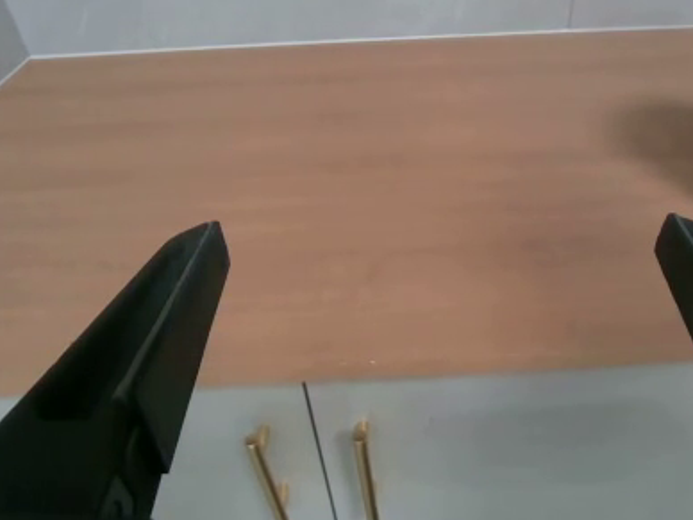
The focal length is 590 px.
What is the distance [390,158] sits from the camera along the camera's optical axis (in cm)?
57.7

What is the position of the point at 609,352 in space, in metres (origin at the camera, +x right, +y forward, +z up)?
(0.174, 0.367, -0.061)

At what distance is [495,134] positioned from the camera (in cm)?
60.1

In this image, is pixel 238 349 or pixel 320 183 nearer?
pixel 238 349

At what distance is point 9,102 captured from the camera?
0.747 m

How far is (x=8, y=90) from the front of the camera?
77.8cm

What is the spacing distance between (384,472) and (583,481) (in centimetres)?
18.2

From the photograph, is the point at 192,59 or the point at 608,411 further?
the point at 192,59

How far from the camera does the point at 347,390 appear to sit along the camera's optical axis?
38.4 cm

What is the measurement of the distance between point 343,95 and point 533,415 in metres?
0.446

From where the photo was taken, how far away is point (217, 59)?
0.820 meters

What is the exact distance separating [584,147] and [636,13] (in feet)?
1.250

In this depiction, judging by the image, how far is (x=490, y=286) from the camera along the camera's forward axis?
0.424 meters

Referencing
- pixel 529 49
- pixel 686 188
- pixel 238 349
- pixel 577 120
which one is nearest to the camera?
pixel 238 349

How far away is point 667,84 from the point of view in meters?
0.668

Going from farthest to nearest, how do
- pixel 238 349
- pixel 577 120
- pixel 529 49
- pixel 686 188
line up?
pixel 529 49, pixel 577 120, pixel 686 188, pixel 238 349

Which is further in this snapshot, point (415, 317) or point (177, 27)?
point (177, 27)

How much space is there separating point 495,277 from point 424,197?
0.121m

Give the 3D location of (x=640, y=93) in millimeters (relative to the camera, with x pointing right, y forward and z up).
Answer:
(347, 654, 197)

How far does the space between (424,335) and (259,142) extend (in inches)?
12.68

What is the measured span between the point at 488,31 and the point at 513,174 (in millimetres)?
388

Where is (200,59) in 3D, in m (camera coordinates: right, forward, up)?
(-0.201, 0.824, 0.278)

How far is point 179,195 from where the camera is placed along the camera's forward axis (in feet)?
1.811
